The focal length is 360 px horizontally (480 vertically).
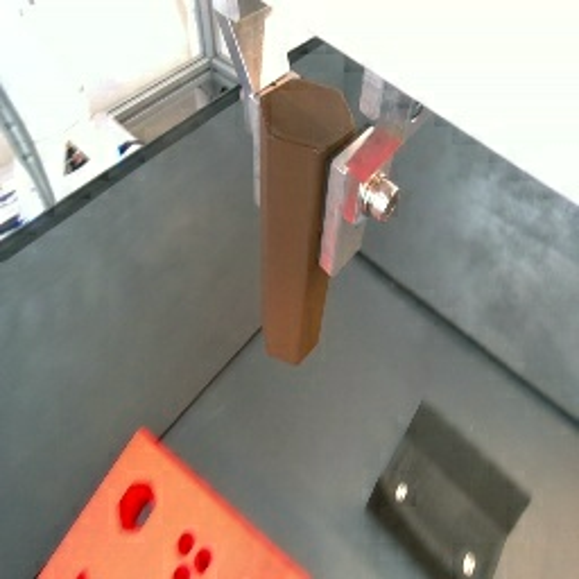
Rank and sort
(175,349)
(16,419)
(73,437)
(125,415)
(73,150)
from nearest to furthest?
(16,419), (73,437), (125,415), (175,349), (73,150)

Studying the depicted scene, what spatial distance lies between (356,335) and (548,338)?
230 mm

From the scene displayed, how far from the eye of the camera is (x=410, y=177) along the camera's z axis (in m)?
0.511

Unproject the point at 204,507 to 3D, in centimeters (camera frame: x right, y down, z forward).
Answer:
(-7.4, 15.4, 33.5)

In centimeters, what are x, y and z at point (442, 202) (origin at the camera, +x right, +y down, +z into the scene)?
(22.2, -9.3, 49.0)

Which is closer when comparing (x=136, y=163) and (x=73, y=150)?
(x=136, y=163)

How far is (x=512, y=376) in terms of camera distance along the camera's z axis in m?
0.450

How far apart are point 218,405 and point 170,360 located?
0.072 metres

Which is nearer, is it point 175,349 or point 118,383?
point 118,383

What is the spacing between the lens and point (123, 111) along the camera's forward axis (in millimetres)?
819

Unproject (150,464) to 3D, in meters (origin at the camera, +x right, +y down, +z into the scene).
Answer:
(-0.133, 0.131, 0.355)

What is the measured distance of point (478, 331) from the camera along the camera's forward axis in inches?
18.13

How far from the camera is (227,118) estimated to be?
46.1 centimetres

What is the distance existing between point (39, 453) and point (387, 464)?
36.3 cm

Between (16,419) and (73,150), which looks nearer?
(16,419)

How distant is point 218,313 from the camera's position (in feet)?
1.480

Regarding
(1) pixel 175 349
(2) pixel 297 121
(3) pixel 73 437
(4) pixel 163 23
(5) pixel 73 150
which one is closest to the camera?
(2) pixel 297 121

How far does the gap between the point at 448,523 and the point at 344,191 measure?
359mm

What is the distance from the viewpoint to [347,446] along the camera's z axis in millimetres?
411

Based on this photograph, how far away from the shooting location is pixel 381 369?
0.459 m

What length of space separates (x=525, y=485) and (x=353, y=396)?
19.7 cm

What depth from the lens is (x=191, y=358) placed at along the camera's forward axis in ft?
1.419

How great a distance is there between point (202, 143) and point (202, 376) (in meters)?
0.218
